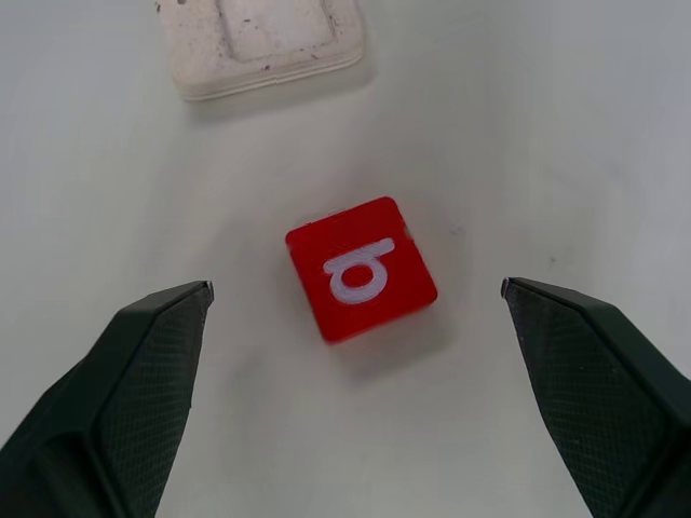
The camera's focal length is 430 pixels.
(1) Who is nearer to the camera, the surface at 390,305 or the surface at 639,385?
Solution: The surface at 639,385.
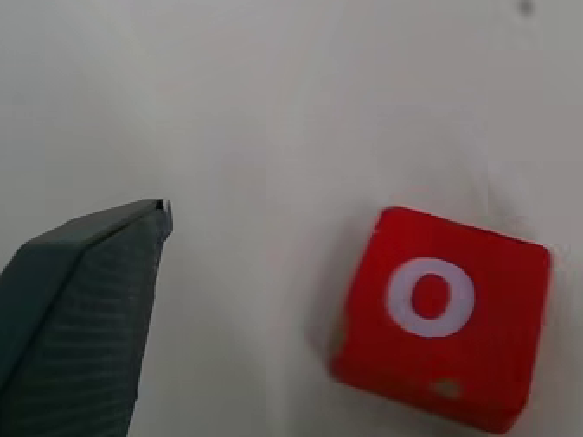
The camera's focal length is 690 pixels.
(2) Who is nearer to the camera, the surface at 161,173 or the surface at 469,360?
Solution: The surface at 469,360.
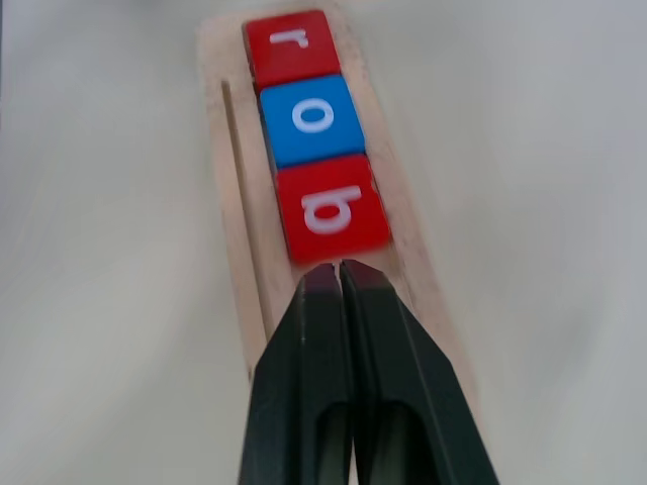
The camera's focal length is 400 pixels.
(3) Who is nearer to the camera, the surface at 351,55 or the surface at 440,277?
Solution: The surface at 440,277.
